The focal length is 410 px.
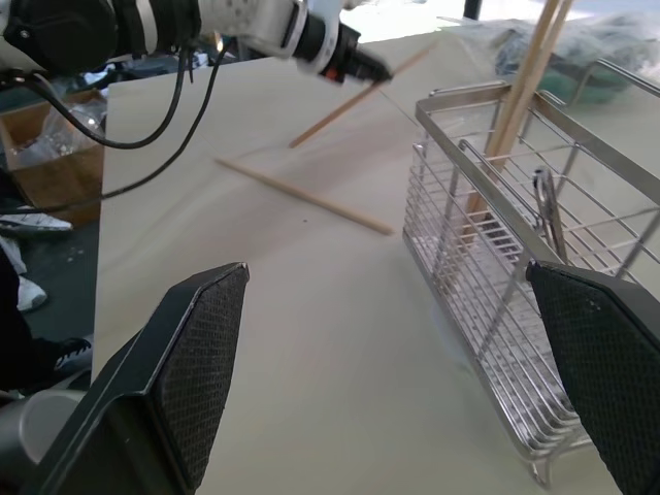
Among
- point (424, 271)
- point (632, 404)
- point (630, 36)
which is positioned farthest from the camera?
point (630, 36)

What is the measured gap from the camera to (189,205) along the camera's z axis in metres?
0.434

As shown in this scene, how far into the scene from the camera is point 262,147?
1.672 feet

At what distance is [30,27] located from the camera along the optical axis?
0.257 metres

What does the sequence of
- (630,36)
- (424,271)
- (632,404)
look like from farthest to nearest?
(630,36) → (424,271) → (632,404)

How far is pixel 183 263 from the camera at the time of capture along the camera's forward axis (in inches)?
14.77

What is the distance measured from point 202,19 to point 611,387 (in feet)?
1.192

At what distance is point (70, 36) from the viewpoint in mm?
269

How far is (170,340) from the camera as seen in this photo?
6.3 cm

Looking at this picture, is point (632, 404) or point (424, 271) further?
point (424, 271)

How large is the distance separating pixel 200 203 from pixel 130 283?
11.6cm

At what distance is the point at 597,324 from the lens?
0.074 meters

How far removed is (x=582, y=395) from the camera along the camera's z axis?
0.257 ft

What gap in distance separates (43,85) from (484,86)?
0.320 meters

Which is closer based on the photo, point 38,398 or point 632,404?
point 632,404

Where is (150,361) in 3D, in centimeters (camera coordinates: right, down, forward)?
(-2.6, 1.7, 6.0)

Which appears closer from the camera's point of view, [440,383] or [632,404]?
[632,404]

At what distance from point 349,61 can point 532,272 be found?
366mm

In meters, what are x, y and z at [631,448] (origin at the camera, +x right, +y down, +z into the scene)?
(0.050, 0.033, 0.066)

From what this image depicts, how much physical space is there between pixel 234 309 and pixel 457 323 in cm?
25.3

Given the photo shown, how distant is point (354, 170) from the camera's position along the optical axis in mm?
469

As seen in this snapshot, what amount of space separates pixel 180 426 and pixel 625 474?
0.240 ft

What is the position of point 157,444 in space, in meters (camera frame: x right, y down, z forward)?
(-0.025, 0.030, 0.060)
